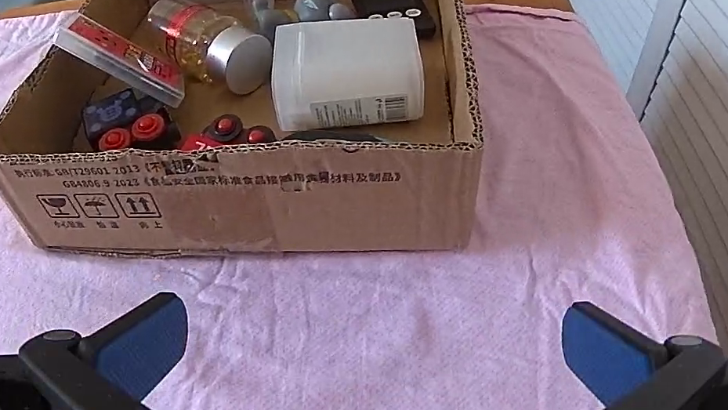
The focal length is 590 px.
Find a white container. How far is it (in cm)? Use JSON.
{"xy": [359, 69], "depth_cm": 31.7}
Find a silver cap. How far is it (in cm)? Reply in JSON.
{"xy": [237, 55], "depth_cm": 34.1}
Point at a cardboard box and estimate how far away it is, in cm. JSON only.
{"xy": [407, 193], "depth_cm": 26.4}
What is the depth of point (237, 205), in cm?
27.0
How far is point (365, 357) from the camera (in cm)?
26.6
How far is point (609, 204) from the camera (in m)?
0.319
